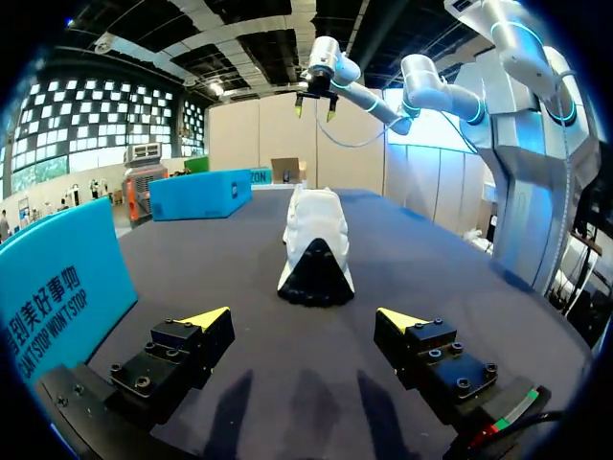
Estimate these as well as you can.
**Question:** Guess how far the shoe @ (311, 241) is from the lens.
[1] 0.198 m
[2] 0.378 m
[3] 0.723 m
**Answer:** [1]

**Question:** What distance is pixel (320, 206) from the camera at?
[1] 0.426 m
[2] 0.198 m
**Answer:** [2]

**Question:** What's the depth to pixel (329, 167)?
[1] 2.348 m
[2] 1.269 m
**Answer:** [1]

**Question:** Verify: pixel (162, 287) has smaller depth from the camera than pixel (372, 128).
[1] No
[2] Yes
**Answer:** [2]

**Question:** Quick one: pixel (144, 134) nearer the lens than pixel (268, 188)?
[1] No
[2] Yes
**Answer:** [1]

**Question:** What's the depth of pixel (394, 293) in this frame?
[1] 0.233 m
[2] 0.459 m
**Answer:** [1]

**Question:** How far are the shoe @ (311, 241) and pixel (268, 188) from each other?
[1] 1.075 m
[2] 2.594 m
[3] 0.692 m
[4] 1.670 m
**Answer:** [4]

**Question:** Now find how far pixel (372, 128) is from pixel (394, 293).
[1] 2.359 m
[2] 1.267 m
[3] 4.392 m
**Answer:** [1]

